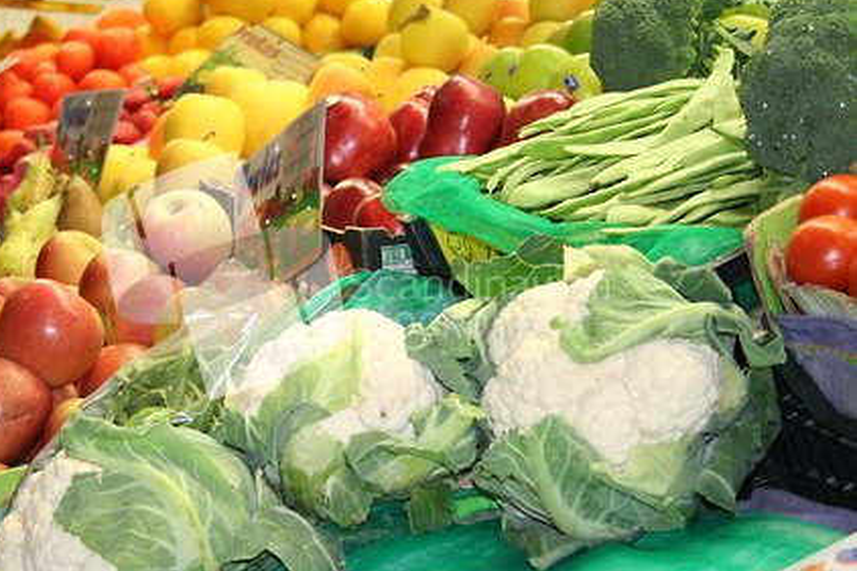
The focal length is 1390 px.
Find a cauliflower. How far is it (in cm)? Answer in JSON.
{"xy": [598, 387], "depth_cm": 91.0}
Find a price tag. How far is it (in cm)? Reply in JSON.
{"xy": [283, 200], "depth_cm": 108.8}
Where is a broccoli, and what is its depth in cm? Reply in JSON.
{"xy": [669, 23], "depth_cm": 124.1}
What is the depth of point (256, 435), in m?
0.951
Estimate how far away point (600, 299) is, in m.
0.923
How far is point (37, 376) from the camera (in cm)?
117.2
